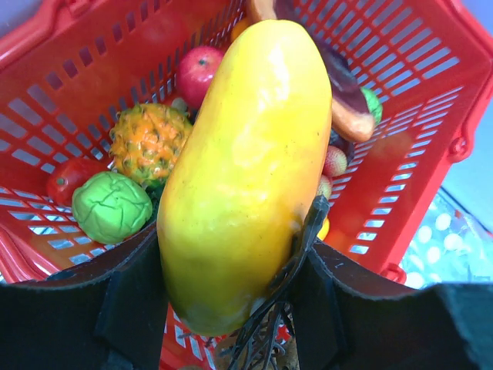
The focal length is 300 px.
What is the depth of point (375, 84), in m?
0.436
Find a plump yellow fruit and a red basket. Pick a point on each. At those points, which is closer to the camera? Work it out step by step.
Plump yellow fruit: at (240, 190), depth ≈ 8.9 cm
Red basket: at (88, 58), depth ≈ 24.0 cm
Comparison: 8.9 < 24.0
Closer: plump yellow fruit
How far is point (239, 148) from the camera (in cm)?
8.9
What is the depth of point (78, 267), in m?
0.083
